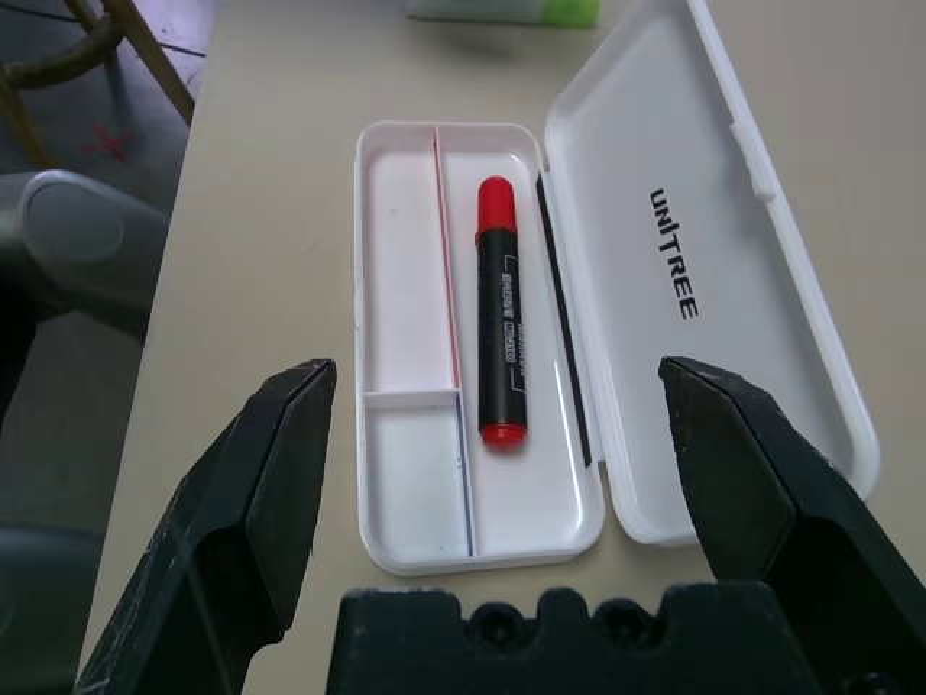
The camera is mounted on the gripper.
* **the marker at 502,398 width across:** 0.016 m
